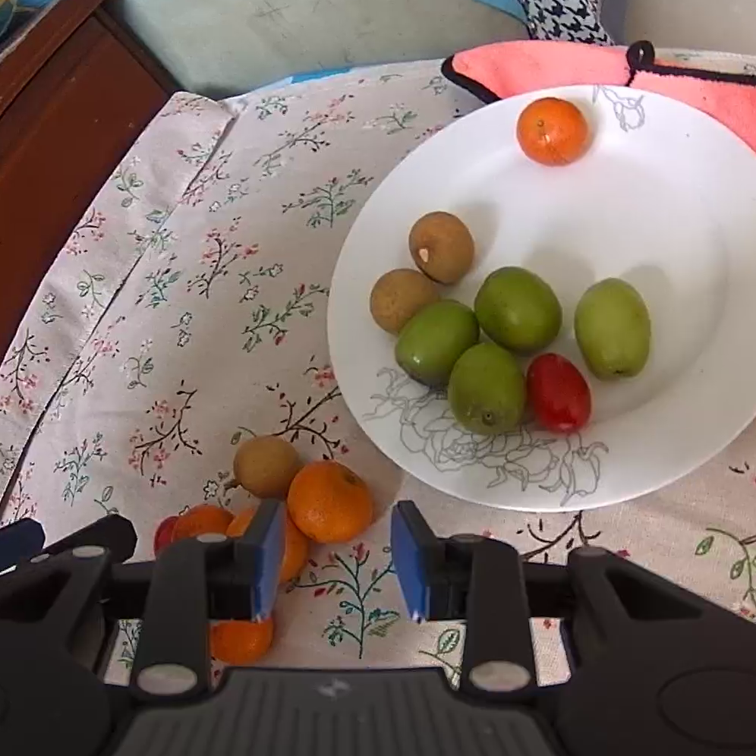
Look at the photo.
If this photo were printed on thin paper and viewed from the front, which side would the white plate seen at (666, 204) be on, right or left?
right
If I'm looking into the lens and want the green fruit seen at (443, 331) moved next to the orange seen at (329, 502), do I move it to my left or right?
right
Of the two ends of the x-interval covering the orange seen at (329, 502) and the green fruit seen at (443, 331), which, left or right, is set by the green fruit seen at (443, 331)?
right
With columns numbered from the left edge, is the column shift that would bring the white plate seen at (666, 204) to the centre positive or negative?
negative
